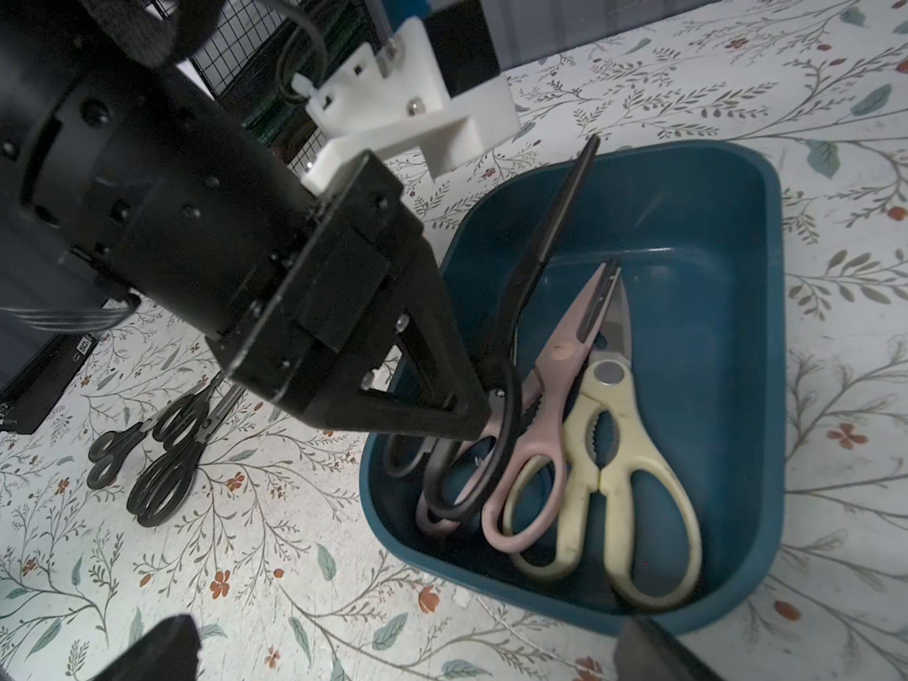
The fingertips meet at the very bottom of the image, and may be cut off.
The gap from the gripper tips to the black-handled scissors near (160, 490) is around 14.0 in.
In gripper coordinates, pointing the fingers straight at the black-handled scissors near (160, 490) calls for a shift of 8.5 in left and 6.0 in down.
